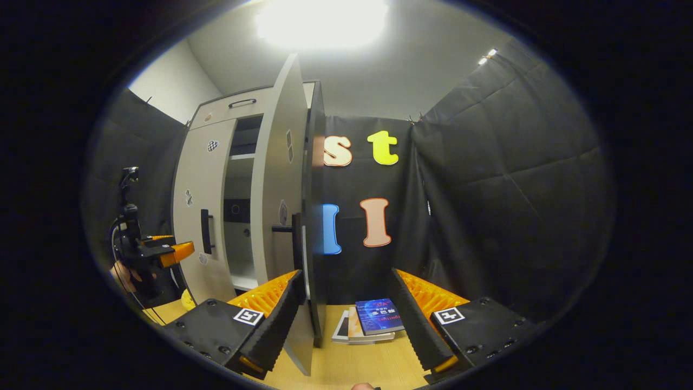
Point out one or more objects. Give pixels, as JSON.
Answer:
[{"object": "floor", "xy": [352, 368]}]

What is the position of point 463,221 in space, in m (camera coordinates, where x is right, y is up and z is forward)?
(0.523, -0.116, 0.657)

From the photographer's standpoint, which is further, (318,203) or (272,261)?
(318,203)

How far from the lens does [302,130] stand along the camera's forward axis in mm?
386

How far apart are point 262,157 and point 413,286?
20.2 centimetres

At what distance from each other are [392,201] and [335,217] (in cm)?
34.0

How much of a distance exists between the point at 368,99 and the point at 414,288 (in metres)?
1.298

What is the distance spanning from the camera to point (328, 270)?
34.62 inches

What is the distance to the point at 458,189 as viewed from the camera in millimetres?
676

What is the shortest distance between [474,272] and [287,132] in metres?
0.864

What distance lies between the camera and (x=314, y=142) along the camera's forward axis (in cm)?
42.6

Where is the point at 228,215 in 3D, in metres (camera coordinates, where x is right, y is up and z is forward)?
(-0.524, -0.083, 0.630)

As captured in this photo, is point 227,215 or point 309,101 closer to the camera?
point 309,101

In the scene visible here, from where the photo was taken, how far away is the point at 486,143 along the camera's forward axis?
47.9 cm

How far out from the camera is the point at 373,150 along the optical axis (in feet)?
3.330

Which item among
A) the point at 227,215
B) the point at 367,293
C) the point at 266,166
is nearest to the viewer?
the point at 266,166

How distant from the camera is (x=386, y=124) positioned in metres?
1.053

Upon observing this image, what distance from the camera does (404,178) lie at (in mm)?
1006
